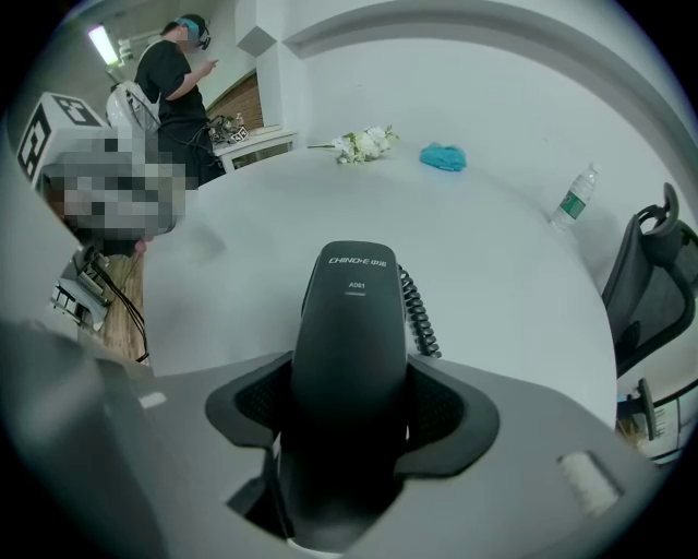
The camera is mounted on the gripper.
[request] How distant is the spot at pixel (201, 300) from the spot at pixel (450, 147) (cm)? Answer in JSON.
[reply] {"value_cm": 79.3}
[request] Relative to the camera, is the spot at pixel (293, 188) nearer than the spot at pixel (304, 244)? Answer in JSON.
[reply] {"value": false}
[request] Report the depth value at the spot at pixel (324, 304). Report lengths in cm. Answer in JSON.
[reply] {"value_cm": 9.2}
[request] How far is the spot at pixel (304, 244) to the spot at pixel (295, 175) (cm)? Answer in JSON.
[reply] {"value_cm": 24.6}
[request] The spot at pixel (450, 147) or the spot at pixel (201, 300), farther from camera? Answer in JSON.
[reply] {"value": "spot at pixel (450, 147)"}
[request] Depth of the spot at pixel (496, 331) from the viewer (cm)? Answer in JSON.
[reply] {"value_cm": 12.0}
